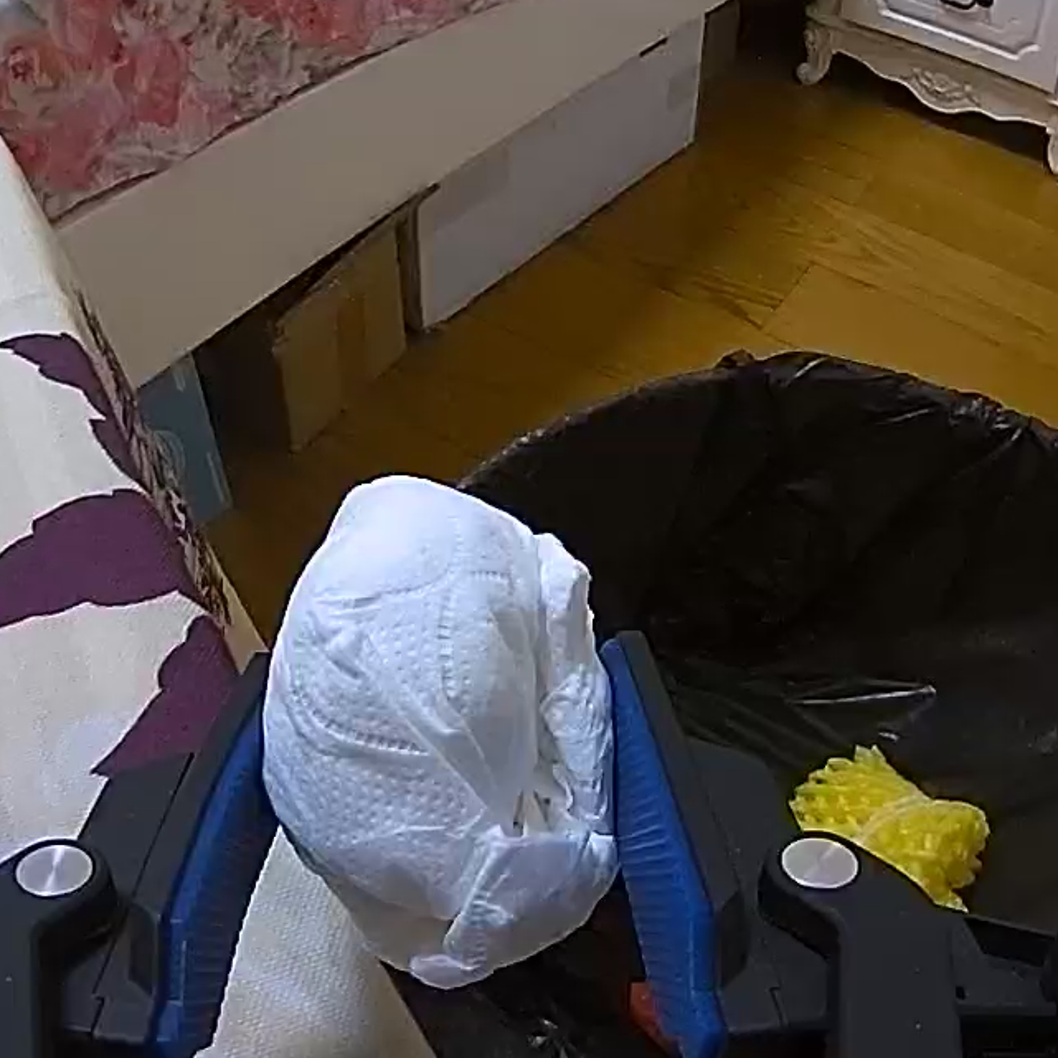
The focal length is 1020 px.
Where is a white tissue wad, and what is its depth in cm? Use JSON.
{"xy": [438, 690], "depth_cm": 9.3}
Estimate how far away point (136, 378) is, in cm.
77.4
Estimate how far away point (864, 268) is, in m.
1.283
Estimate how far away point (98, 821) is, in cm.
8.5
